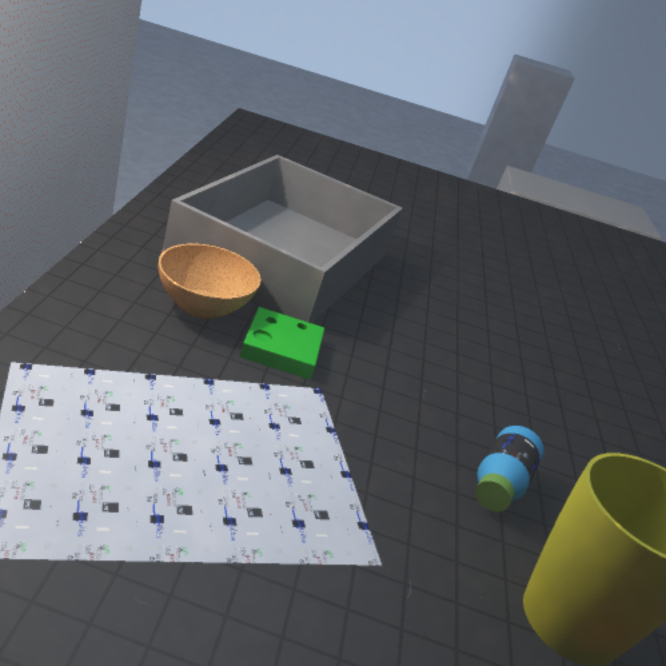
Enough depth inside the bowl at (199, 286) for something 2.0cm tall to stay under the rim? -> Yep.
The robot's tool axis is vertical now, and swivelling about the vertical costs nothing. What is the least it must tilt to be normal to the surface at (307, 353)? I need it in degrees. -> 0
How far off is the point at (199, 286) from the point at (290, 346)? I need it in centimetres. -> 14.1
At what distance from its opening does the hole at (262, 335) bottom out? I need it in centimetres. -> 0.4
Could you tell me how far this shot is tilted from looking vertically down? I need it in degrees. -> 59
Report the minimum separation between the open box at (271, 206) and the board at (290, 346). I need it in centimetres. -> 1.6
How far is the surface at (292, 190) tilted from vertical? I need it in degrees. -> 0
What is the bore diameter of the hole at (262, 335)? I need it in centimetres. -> 2.0
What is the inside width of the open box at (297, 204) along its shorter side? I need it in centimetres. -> 18.9
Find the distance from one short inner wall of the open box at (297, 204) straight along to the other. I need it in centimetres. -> 25.8
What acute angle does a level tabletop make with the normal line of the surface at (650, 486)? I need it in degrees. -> 3
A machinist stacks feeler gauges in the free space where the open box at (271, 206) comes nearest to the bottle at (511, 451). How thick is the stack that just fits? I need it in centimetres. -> 23.6
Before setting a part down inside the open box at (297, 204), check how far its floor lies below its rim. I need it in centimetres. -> 6.8
